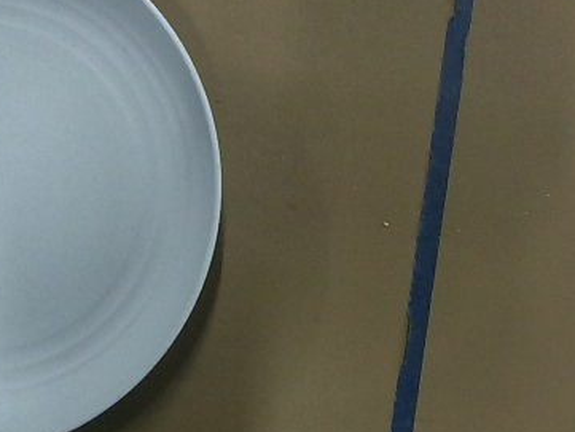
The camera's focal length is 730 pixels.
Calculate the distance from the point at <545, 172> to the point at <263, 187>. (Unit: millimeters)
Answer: 127
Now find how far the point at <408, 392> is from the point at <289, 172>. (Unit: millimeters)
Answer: 113
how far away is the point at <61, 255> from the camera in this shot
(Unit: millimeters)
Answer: 327
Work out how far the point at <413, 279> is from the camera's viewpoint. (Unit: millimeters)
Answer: 330
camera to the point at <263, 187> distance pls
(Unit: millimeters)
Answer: 334
